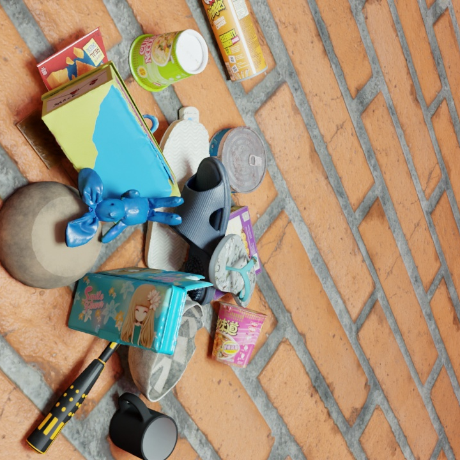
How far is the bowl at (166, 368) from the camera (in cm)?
98.6
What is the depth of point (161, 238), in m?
1.001
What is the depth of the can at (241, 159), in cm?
114.2
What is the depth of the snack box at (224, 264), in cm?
112.9
